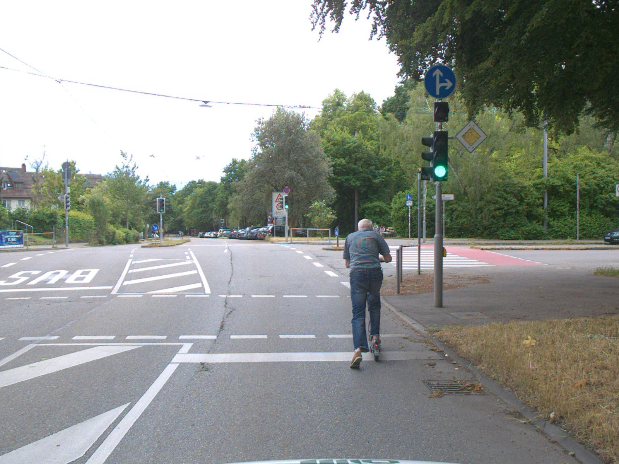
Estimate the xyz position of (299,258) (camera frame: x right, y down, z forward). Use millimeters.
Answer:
(-379, 985, 24194)

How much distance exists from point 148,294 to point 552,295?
27.6 feet

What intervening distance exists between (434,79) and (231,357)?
6.50 meters

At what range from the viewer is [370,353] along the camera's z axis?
6960 mm

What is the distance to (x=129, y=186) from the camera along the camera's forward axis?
201 feet

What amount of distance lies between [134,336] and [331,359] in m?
3.06

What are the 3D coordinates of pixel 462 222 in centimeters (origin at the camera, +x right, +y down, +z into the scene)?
(1047, -63, 4271)

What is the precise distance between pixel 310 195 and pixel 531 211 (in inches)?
789

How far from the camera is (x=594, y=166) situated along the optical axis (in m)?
42.8

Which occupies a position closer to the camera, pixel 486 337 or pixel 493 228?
pixel 486 337

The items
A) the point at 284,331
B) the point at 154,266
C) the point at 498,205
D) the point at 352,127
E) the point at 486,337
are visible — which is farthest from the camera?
the point at 352,127

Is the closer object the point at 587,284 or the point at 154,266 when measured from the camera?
the point at 587,284

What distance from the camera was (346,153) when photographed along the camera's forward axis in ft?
199

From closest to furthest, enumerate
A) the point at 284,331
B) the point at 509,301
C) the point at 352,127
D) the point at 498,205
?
the point at 284,331 < the point at 509,301 < the point at 498,205 < the point at 352,127

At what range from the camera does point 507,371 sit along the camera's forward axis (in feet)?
19.5

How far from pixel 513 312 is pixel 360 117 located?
61.8m

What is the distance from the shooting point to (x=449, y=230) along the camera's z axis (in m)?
43.0

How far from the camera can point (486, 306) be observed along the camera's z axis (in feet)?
37.0

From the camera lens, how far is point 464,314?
33.9 ft

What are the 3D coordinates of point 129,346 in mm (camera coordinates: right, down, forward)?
(-2295, 1391, 8003)

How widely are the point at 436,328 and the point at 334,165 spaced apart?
52163mm

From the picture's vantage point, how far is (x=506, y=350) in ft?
21.3

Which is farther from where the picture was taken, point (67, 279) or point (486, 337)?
point (67, 279)
